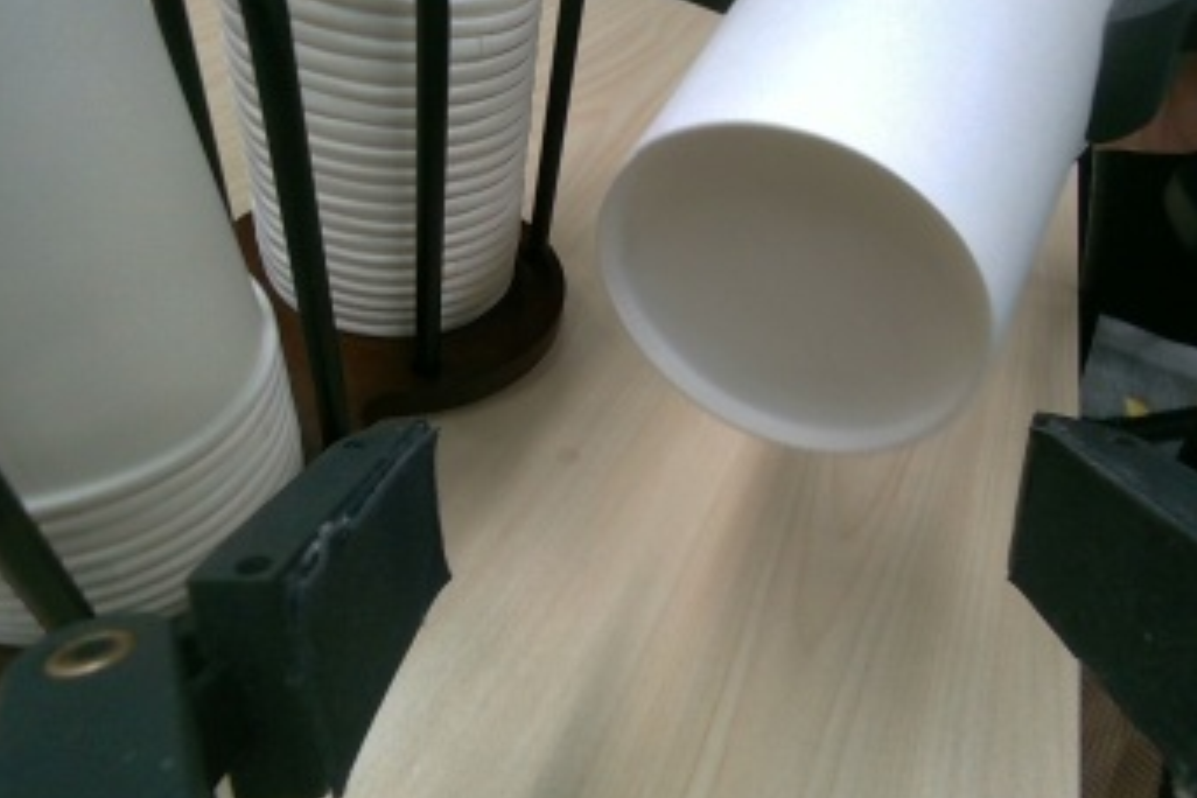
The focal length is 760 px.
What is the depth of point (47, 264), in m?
0.099
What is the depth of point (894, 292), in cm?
9.5
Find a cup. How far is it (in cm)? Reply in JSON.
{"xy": [824, 215], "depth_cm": 9.2}
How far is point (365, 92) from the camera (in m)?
0.166
